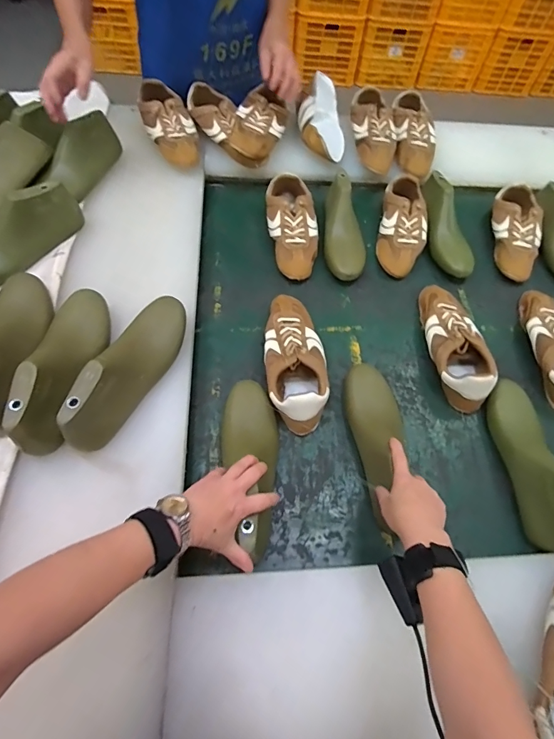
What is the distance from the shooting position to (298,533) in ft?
1.98

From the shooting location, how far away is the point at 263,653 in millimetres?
493

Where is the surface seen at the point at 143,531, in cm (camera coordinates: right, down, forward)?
(-13.5, 16.4, 41.5)

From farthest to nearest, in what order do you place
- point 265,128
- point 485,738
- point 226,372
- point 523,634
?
point 265,128 → point 226,372 → point 523,634 → point 485,738

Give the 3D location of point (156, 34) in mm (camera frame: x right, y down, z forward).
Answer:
(-266, -744, 892)

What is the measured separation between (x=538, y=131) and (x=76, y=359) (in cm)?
129.9

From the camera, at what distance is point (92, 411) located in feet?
1.83

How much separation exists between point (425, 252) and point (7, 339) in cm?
81.3

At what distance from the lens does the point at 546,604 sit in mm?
505

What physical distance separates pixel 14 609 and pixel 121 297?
526 mm

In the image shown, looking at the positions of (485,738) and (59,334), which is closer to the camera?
(485,738)

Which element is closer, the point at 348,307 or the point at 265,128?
the point at 348,307

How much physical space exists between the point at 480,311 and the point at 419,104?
0.58 metres

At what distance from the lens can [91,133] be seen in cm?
84.9

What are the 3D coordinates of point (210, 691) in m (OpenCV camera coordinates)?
(-0.076, 0.372, 0.472)

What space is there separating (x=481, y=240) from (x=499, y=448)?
0.52 m

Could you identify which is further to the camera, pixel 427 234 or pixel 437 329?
pixel 427 234

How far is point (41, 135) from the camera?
2.631ft

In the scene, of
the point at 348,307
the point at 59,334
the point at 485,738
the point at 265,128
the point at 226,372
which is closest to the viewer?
the point at 485,738

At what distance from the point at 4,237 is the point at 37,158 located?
0.20 meters

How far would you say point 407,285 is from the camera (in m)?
0.85

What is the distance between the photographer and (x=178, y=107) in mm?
961

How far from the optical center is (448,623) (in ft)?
1.19
